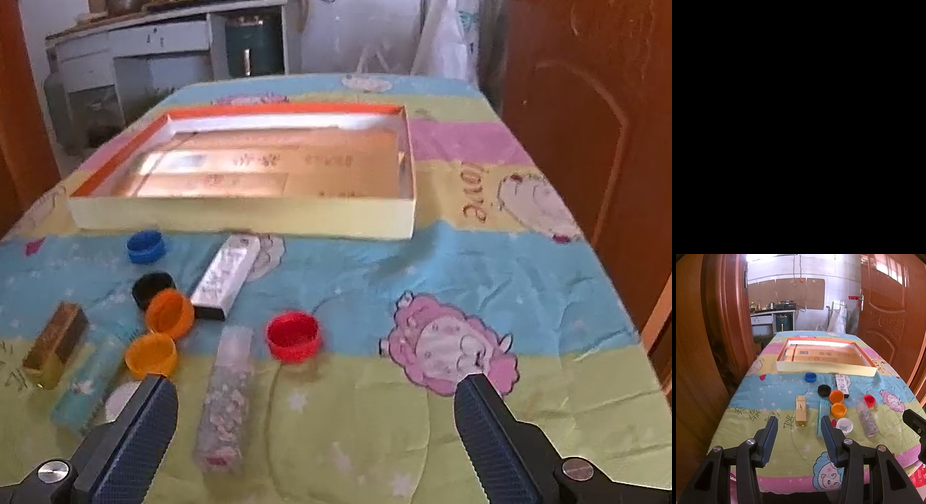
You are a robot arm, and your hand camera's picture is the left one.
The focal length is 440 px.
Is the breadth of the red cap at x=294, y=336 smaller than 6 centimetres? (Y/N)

Y.

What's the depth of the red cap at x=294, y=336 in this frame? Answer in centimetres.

It's about 25.0 centimetres away.

